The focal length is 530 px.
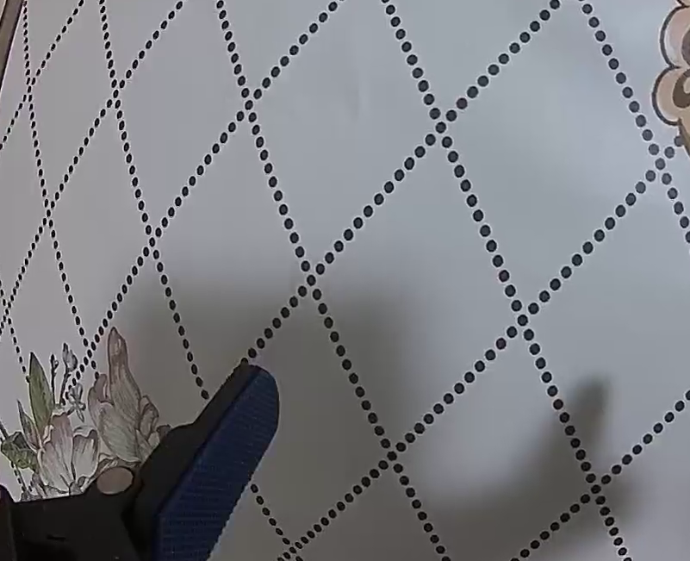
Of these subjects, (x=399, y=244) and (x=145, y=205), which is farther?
(x=145, y=205)

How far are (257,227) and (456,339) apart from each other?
0.247 ft

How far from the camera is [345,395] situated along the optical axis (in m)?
0.173

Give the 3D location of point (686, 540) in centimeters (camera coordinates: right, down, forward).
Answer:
(11.0, 9.7, 14.0)

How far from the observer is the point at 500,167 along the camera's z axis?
0.149 meters

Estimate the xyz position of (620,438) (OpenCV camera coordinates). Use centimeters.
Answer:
(8.3, 5.3, 14.5)

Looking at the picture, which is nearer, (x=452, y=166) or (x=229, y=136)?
(x=452, y=166)

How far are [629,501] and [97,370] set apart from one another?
0.693 feet

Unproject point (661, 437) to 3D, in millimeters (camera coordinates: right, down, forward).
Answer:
(96, 54, 141)

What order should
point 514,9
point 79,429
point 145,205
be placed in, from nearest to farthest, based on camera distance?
point 514,9
point 145,205
point 79,429

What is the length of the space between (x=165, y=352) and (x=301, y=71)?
0.115 metres

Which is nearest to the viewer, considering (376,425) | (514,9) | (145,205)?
(514,9)

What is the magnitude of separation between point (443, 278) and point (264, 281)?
0.199ft

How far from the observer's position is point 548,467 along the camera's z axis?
0.504ft

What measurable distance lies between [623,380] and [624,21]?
4.46 inches

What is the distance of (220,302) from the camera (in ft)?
0.606

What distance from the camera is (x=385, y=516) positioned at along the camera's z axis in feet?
0.569

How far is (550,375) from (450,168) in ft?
0.231

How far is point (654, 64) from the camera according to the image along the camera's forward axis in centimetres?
13.0

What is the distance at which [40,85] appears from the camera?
213 mm

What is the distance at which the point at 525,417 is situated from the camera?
0.154 metres

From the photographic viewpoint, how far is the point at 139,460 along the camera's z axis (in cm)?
20.9
